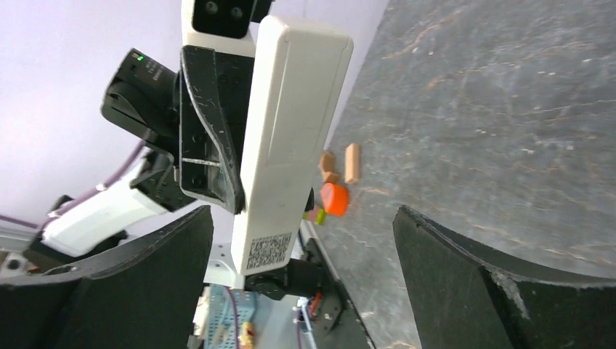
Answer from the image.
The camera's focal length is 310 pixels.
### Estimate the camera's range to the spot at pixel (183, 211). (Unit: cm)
approximately 76.3cm

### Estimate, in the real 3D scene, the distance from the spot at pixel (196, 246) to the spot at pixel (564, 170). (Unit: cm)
approximately 28.8cm

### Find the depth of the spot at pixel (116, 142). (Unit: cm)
approximately 69.3cm

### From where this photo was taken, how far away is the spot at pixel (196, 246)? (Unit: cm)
approximately 12.5cm

